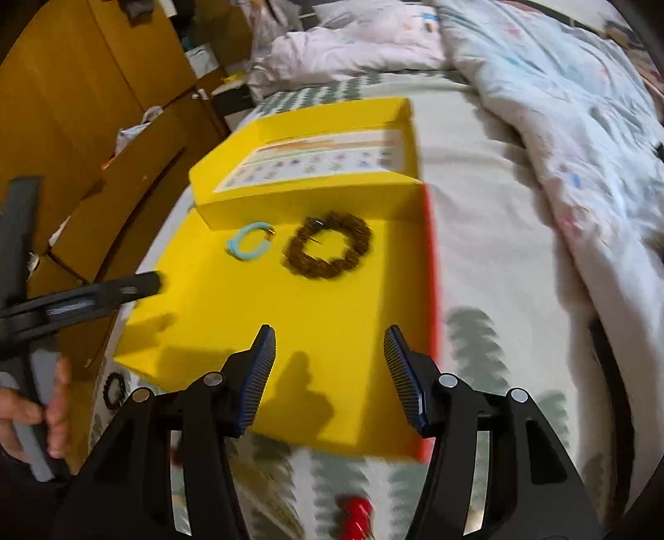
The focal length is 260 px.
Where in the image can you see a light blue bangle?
[248,245]

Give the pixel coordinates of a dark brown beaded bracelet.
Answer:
[327,250]

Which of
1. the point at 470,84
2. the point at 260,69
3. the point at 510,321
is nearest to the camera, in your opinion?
the point at 510,321

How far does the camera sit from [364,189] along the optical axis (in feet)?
0.911

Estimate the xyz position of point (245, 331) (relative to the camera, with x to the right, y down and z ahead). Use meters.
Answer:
(-0.086, 0.067, 0.253)

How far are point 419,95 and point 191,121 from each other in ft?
4.337

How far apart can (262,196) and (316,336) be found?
19.2 cm

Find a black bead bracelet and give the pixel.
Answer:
(113, 388)

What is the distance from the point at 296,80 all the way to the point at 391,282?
770 millimetres

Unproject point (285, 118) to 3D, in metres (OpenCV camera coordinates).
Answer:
(-0.088, -0.310, 0.468)

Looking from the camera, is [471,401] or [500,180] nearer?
[471,401]

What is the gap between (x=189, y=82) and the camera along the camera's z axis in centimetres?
106.0

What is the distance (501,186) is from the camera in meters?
0.281

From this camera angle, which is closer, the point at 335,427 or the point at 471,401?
the point at 471,401

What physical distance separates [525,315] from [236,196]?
0.375m

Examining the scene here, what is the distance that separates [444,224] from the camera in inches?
10.85

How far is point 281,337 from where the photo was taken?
238 millimetres

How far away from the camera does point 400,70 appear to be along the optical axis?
0.611 meters

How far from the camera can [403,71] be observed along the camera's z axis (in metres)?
0.609

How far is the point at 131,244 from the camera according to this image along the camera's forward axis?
83.3 centimetres
